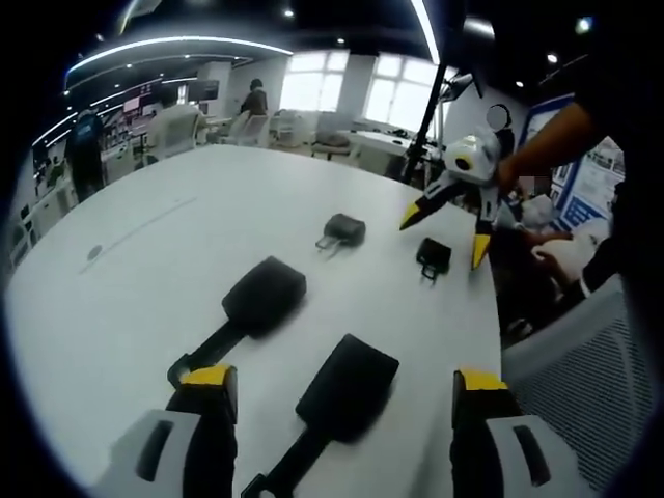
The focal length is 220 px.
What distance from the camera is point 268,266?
207 mm

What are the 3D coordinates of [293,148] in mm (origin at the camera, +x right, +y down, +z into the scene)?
(-880, -2240, 3621)

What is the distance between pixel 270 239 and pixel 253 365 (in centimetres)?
18.2

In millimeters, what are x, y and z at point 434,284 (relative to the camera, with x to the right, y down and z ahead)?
(125, 21, 276)

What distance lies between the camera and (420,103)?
3315 millimetres

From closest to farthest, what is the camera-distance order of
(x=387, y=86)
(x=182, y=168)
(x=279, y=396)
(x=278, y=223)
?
1. (x=279, y=396)
2. (x=278, y=223)
3. (x=182, y=168)
4. (x=387, y=86)

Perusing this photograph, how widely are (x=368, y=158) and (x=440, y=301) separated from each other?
2.335 m

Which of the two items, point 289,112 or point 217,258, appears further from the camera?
point 289,112

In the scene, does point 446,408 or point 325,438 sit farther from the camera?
point 446,408

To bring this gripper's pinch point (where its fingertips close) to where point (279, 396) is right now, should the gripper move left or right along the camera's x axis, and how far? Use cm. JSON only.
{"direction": "left", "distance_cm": 4.9}

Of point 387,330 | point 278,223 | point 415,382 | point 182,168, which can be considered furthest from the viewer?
point 182,168

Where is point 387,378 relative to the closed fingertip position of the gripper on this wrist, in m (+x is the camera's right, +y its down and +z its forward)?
(0.030, 0.018, 0.023)

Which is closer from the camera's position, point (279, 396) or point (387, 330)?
point (279, 396)

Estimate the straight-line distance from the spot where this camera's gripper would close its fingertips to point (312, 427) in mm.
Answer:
60

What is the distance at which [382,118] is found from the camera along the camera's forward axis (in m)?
3.803

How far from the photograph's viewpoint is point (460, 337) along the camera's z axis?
0.213 metres

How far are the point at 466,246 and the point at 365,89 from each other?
15.890 feet

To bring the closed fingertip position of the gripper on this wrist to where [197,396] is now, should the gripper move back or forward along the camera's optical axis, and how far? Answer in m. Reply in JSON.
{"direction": "back", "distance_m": 0.049}

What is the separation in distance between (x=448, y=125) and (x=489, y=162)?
14.994 ft

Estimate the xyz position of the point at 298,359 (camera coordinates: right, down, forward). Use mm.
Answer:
(-35, 76, 171)

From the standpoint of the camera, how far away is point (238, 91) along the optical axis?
136.59 inches

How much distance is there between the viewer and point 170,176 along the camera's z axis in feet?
1.487

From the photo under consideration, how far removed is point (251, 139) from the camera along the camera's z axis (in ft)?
9.670

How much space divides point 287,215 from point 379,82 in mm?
4957

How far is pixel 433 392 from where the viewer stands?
0.161m

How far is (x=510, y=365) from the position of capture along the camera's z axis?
186mm

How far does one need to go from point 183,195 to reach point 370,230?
0.399 m
